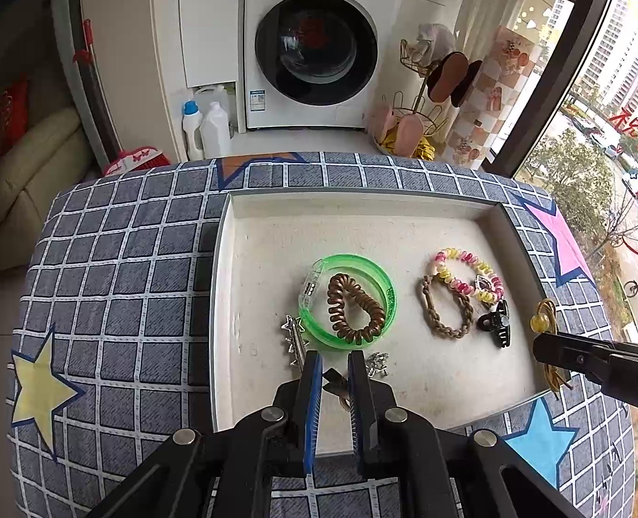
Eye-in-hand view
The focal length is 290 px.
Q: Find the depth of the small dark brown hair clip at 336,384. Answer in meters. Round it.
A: 0.13 m
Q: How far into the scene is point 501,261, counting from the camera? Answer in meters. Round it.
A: 0.27 m
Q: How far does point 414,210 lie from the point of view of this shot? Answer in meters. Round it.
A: 0.28 m
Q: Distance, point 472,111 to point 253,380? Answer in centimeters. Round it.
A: 103 cm
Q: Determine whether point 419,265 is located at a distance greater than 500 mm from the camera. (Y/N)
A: N
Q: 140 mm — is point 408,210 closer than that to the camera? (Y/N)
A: N
